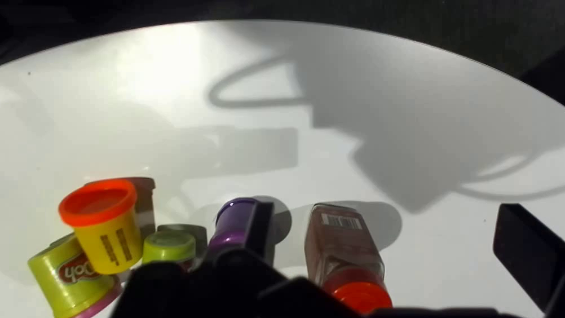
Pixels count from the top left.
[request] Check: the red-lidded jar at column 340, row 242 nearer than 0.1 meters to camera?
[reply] No.
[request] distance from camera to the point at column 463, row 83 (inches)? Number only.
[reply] 12.2
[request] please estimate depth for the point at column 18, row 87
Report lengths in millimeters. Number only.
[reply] 302
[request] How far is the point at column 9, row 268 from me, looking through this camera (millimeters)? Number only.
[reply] 349
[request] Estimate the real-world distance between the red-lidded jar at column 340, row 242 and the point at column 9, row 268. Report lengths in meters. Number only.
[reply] 0.270
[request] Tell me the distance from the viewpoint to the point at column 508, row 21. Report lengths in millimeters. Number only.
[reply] 1019
